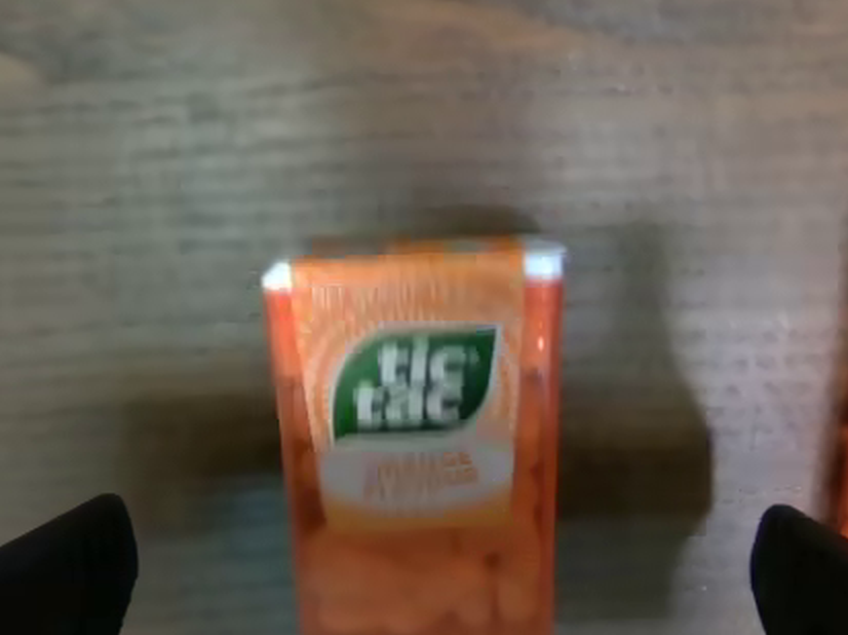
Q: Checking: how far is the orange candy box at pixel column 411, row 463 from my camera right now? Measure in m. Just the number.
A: 0.088
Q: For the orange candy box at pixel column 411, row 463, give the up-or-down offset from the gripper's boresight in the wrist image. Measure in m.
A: up 0.016
